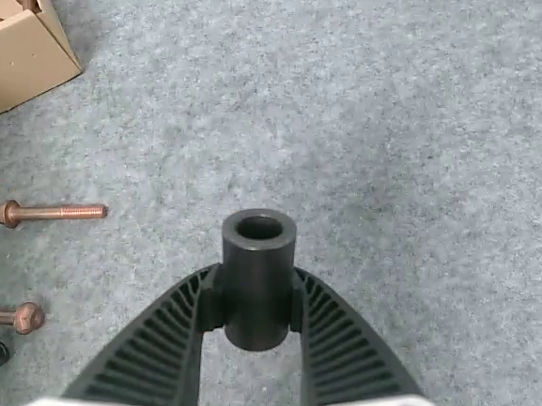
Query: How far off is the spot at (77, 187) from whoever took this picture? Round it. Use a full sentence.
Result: The distance from the camera to the spot at (77, 187) is 0.32 m.
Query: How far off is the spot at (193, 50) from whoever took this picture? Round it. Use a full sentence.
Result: The distance from the camera to the spot at (193, 50) is 0.36 m.
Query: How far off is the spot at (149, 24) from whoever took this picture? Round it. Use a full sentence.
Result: The distance from the camera to the spot at (149, 24) is 0.38 m.
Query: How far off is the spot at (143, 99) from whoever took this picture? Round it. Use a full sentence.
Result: The distance from the camera to the spot at (143, 99) is 0.35 m.
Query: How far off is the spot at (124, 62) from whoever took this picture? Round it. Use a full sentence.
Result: The distance from the camera to the spot at (124, 62) is 0.36 m.
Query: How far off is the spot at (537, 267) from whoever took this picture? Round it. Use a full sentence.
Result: The distance from the camera to the spot at (537, 267) is 0.27 m.
